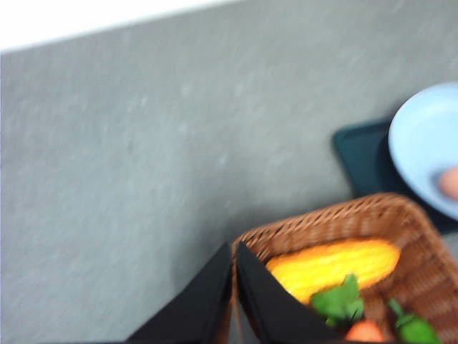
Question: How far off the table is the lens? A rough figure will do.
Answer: It's 37 cm up.

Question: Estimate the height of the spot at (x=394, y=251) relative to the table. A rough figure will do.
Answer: Its height is 4 cm.

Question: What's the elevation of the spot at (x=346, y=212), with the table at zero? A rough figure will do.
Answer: Its height is 7 cm.

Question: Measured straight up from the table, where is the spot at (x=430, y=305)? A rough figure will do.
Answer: Its height is 3 cm.

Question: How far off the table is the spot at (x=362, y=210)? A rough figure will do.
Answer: Its height is 6 cm.

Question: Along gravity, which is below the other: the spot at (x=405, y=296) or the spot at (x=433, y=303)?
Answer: It's the spot at (x=405, y=296).

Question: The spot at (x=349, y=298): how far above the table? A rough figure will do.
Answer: Its height is 5 cm.

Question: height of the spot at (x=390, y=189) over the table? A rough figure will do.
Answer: Its height is 0 cm.

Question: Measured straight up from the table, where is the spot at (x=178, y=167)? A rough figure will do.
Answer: Its height is 0 cm.

